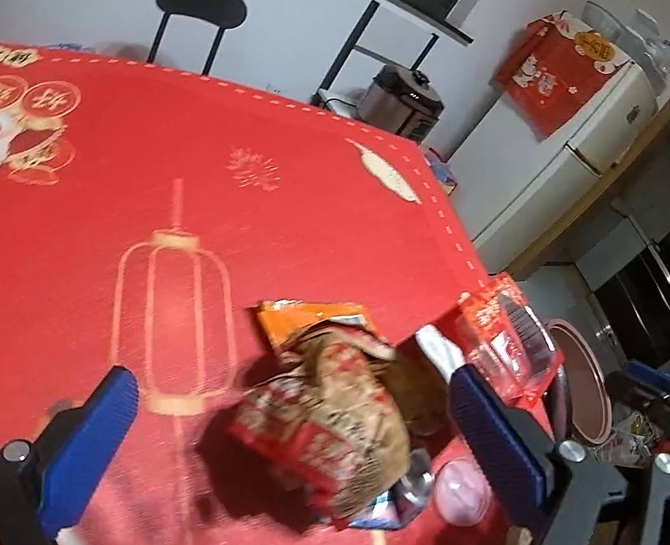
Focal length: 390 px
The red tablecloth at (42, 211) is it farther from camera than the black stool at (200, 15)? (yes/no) no
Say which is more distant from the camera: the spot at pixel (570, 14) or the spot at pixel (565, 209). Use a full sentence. Ranking the spot at pixel (570, 14) and the spot at pixel (565, 209) by depth, the farther comes out as the spot at pixel (565, 209).
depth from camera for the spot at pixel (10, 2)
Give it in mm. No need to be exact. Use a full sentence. Looking through the camera, the spot at pixel (10, 2) is about 636 mm away.
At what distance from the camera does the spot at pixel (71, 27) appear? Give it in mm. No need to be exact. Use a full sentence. The distance from the camera to the spot at pixel (71, 27) is 832 mm.
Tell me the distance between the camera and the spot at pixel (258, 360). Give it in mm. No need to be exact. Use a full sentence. Looking through the camera, the spot at pixel (258, 360) is about 285 mm away.
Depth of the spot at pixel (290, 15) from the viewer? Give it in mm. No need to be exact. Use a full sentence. The distance between the lens and the spot at pixel (290, 15) is 1144 mm.
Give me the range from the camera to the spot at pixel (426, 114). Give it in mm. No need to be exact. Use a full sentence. From the lens, the spot at pixel (426, 114) is about 1239 mm away.
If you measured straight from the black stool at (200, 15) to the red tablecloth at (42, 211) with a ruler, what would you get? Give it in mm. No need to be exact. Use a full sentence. The distance separating the black stool at (200, 15) and the red tablecloth at (42, 211) is roughly 815 mm.
